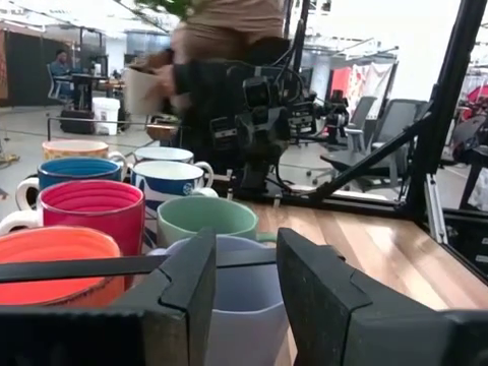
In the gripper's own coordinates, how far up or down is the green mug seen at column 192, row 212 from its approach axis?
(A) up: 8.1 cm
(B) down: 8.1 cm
(B)

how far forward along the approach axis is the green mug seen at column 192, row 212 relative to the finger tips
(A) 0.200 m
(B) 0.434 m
(A)

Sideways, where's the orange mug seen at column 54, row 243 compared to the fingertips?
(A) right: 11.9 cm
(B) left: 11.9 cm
(B)

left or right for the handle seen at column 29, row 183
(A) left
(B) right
(A)

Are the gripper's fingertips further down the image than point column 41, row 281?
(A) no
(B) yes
(A)

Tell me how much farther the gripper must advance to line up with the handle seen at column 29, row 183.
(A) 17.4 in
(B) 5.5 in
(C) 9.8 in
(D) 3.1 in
(C)

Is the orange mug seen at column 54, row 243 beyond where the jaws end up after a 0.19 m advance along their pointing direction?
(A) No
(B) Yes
(A)

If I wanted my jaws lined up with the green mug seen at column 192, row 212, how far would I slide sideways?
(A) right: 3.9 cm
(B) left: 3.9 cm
(B)

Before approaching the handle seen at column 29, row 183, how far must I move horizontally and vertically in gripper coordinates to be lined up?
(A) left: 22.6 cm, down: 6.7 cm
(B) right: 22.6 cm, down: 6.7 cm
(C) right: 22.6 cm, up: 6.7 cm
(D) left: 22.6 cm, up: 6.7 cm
(A)

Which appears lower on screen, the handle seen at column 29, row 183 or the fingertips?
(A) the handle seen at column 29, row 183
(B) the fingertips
(B)

